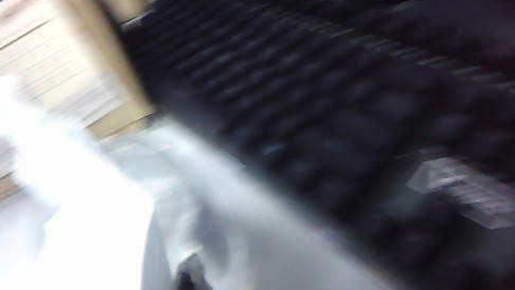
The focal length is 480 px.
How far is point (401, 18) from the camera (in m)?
0.288
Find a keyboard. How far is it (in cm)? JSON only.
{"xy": [409, 141], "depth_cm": 24.0}
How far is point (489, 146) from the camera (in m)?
0.218
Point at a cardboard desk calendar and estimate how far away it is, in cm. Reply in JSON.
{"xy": [14, 19], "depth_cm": 34.5}
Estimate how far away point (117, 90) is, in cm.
36.9
